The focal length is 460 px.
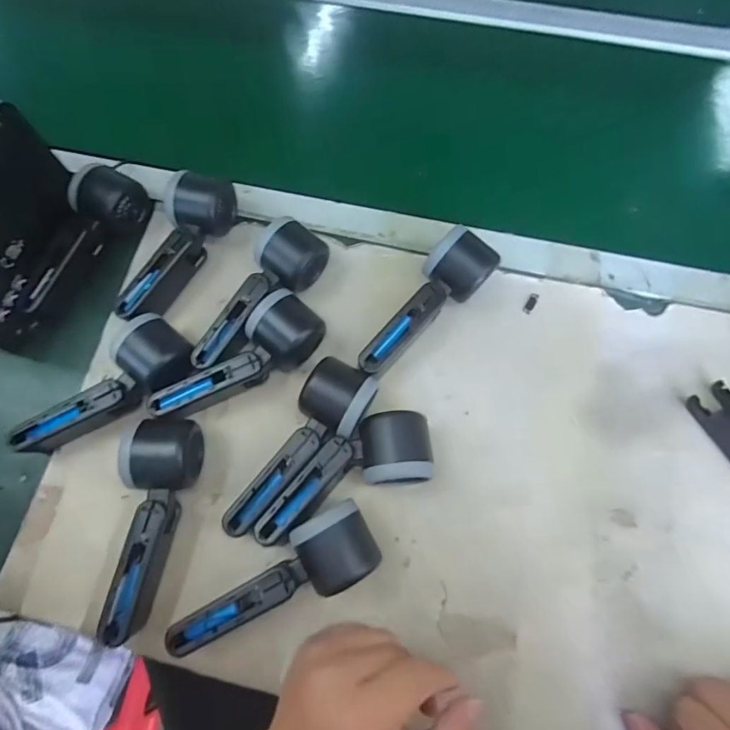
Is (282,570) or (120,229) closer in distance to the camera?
(282,570)

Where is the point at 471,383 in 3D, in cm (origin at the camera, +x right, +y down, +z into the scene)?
(9.9, 1.6, 44.1)

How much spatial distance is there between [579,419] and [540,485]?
2.81 inches

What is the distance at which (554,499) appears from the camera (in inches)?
16.05

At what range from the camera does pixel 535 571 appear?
0.396m

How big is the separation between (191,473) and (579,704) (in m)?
0.348

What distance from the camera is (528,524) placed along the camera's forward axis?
0.407m

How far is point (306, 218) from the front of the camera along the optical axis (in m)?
0.485

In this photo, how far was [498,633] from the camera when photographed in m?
0.381

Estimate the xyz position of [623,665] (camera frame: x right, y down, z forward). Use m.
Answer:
(0.196, 0.229, 0.376)

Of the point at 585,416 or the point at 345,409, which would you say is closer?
the point at 345,409

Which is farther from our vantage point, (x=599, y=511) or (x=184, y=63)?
(x=184, y=63)

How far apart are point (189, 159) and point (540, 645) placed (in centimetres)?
77.7

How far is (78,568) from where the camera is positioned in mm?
381

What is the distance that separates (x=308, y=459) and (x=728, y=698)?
0.339 metres

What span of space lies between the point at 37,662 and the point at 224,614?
0.335 metres

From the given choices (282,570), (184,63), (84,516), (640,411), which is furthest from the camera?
(184,63)

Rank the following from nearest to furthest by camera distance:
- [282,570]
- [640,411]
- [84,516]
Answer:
[282,570]
[84,516]
[640,411]

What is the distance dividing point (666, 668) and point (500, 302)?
319 millimetres

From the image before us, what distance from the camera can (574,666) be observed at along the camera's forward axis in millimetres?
376

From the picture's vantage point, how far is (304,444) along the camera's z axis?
0.375 m

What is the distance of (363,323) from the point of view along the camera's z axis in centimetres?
46.7

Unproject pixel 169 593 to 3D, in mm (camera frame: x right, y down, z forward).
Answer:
(-162, 187, 377)
